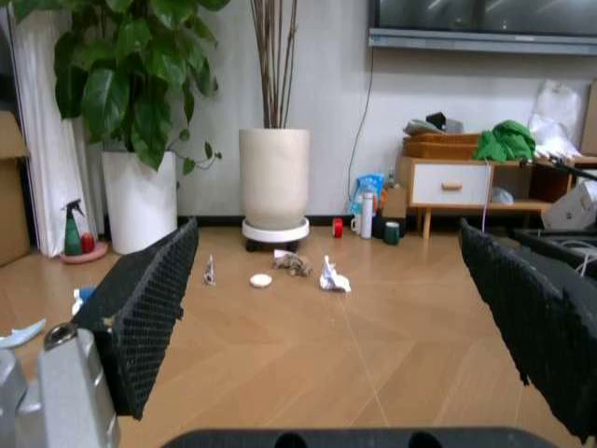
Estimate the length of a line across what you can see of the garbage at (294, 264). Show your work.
Actual size ≈ 19.2 cm
Opposite edges: (275, 257), (311, 271)
Size in the image = √((311 - 275)² + (271 - 257)²) = 39 px
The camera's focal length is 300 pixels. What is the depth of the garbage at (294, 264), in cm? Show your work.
Distance from the camera = focal length × actual size / size in the image = 300 × 19.2 / 39 = 147.7 cm
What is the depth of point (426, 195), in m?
1.776
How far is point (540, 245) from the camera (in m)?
1.278
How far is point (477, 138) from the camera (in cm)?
177.7
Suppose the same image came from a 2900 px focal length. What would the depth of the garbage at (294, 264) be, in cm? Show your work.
Distance from the camera = focal length × actual size / size in the image = 2900 × 19.2 / 39 = 1427.7 cm
